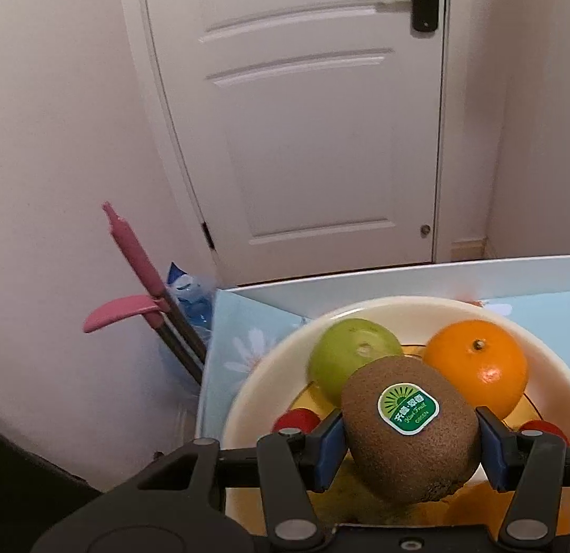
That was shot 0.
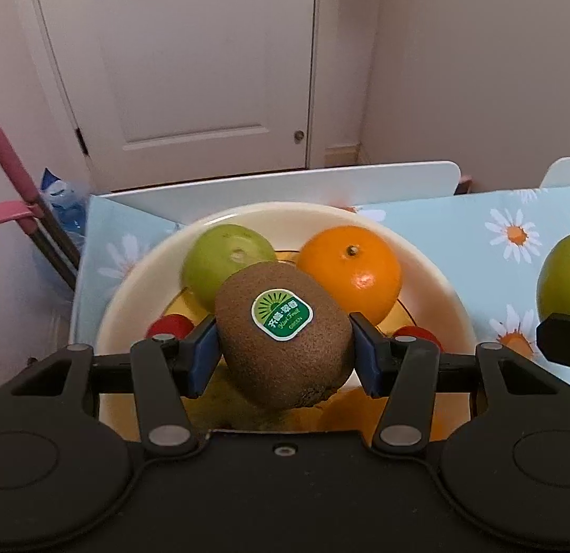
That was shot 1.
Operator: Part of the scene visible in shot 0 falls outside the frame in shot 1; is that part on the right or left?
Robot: Left
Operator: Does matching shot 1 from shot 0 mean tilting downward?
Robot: Yes
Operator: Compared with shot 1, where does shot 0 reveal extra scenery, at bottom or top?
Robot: Top
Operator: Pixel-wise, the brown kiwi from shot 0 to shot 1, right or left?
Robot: Left
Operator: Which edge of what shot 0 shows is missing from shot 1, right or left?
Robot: Left
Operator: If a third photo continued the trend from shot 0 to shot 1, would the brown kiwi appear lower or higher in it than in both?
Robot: Higher
